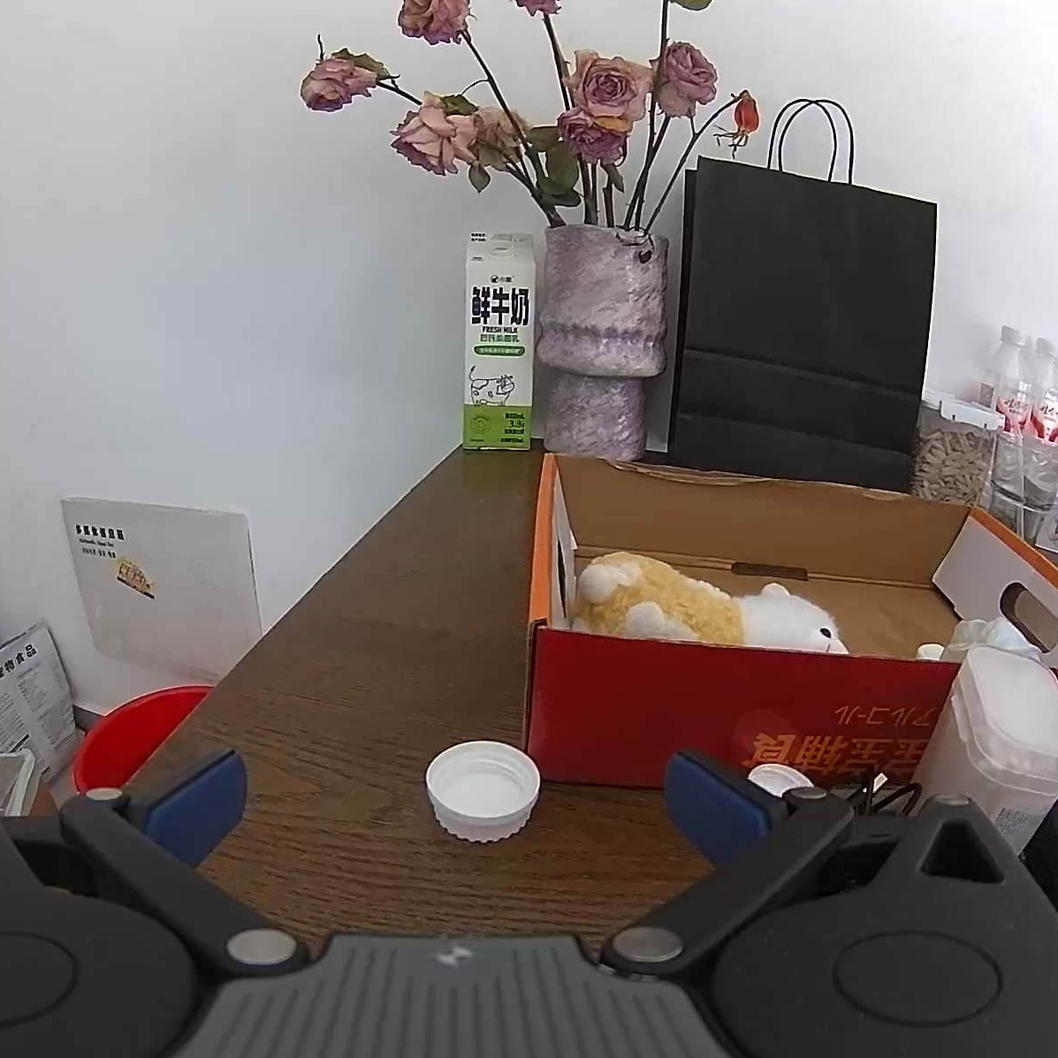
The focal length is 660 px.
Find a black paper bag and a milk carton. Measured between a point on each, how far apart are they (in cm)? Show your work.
Black paper bag: pixel (808, 281), depth ≈ 52.5 cm
Milk carton: pixel (498, 369), depth ≈ 66.4 cm
Offset in the image plane ≈ 30.5 cm
Depth offset = 66.4 − 52.5 = 13.9 cm
Total distance = √(offset in the image plane² + depth offset²) = √(30.5² + 13.9²) = 33.5 cm
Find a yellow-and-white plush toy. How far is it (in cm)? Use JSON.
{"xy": [636, 596], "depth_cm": 29.0}
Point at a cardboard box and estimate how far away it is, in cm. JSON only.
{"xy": [896, 568], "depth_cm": 41.5}
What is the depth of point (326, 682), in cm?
32.0
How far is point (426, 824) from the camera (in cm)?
23.9
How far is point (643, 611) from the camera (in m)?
0.266
